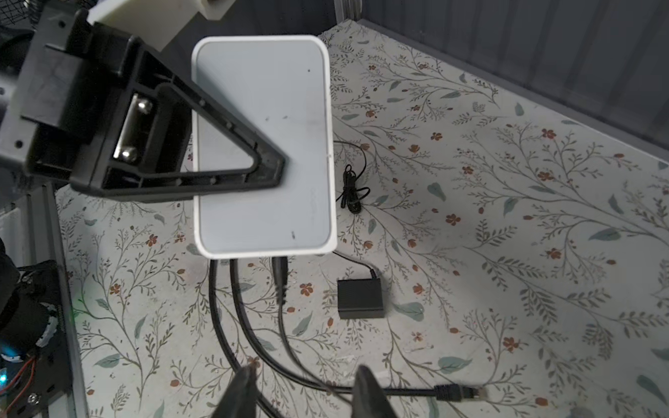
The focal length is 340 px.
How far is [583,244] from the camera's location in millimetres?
402

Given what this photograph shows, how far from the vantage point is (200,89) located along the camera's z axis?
149mm

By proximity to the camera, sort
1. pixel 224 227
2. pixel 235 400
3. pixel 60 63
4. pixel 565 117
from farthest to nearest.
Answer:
pixel 565 117
pixel 224 227
pixel 60 63
pixel 235 400

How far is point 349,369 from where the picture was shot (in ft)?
1.179

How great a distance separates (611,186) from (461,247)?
19.6cm

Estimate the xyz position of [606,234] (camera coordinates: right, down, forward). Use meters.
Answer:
(0.299, 0.025, 0.406)

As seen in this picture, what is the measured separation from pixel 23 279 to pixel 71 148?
1.631 ft

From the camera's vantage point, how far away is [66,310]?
1.444ft

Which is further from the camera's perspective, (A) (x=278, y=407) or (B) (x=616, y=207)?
(B) (x=616, y=207)

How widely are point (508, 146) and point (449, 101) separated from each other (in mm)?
122

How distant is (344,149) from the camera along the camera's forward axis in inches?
21.18

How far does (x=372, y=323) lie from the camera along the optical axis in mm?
381

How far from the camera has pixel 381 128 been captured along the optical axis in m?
0.552

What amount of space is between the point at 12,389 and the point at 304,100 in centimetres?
49.1

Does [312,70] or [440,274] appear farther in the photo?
[440,274]

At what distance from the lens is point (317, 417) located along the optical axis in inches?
13.30

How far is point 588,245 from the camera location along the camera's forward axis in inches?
15.76

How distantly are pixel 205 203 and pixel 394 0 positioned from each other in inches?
27.81

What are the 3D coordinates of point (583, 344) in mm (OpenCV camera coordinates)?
(233, 119, 348)

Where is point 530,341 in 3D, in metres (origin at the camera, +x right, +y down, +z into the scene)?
(0.188, 0.120, 0.354)

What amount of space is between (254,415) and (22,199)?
769 mm

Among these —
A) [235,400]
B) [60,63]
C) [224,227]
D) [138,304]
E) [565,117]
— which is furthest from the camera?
[565,117]

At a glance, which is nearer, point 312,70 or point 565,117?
point 312,70
